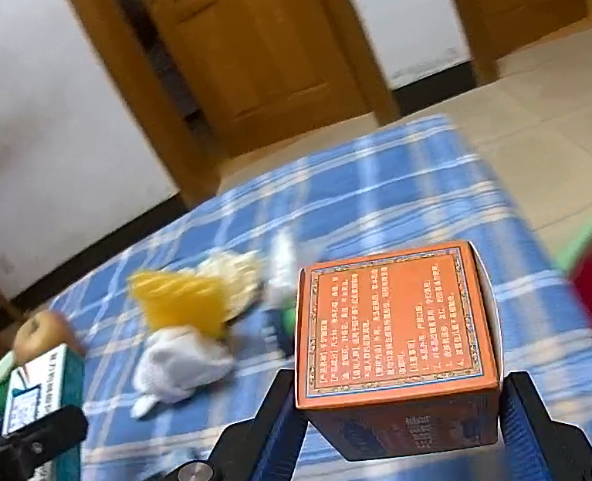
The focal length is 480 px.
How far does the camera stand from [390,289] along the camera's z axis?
11.7 cm

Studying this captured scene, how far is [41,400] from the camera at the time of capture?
0.700 ft

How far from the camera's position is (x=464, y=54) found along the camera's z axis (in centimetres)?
175.4

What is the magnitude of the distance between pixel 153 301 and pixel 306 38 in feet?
6.22

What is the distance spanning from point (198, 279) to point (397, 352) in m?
0.18

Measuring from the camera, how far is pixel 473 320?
10.4cm

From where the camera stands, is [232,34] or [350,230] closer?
[350,230]

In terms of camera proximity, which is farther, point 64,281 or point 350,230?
point 64,281

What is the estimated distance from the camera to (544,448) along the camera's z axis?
0.07 metres

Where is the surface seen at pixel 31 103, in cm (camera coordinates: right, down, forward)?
(-119.2, -58.5, 180.3)

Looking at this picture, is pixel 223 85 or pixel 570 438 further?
pixel 223 85

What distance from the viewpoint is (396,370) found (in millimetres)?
102

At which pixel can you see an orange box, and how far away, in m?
(396,341), 0.107 m

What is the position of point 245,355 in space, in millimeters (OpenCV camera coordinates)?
(-35, 74, 306)

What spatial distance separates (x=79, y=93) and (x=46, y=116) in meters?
0.20

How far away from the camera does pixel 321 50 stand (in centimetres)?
195.5

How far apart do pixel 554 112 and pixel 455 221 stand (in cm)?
140.7

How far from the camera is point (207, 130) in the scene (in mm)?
2511
